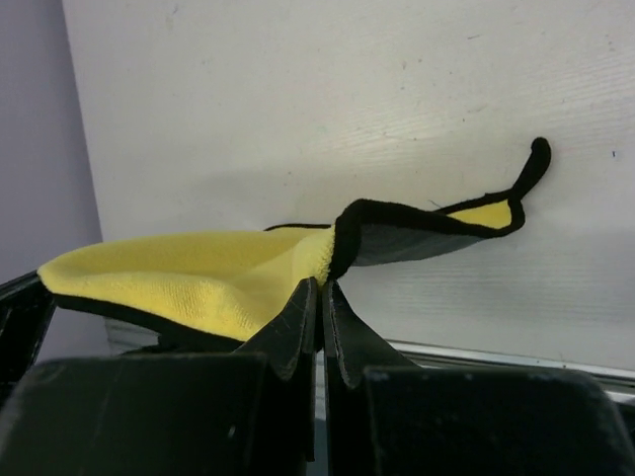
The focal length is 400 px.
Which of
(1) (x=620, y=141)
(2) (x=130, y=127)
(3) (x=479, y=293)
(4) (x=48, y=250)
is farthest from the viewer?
(4) (x=48, y=250)

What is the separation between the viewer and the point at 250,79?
0.475 m

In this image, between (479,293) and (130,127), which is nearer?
(479,293)

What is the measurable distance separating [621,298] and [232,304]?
0.952 feet

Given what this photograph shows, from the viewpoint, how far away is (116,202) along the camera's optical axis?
0.703 meters

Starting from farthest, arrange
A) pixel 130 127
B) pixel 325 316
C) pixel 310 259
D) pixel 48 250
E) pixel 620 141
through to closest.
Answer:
pixel 48 250
pixel 130 127
pixel 620 141
pixel 310 259
pixel 325 316

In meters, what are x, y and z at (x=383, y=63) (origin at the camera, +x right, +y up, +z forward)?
(0.062, 0.164, 0.374)

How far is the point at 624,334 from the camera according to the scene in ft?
0.960

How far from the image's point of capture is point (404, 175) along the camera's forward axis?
379mm

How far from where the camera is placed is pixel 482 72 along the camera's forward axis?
32.4 cm

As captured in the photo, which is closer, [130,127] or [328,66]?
[328,66]

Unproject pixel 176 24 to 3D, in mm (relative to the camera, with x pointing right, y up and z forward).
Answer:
(-190, 288, 538)

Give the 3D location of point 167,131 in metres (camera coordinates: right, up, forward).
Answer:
(-0.219, 0.156, 0.586)

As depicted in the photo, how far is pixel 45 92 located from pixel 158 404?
89.1cm

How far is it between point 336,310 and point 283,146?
1.234 ft

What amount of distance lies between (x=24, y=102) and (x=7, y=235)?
23.5 centimetres

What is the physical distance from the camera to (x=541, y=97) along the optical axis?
302 mm

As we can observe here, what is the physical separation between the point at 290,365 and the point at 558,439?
0.050 meters

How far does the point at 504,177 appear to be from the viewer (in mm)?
326

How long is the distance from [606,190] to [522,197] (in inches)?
2.23

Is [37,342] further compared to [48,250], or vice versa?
[48,250]

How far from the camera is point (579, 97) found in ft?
0.943

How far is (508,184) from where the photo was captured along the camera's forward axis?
325 millimetres
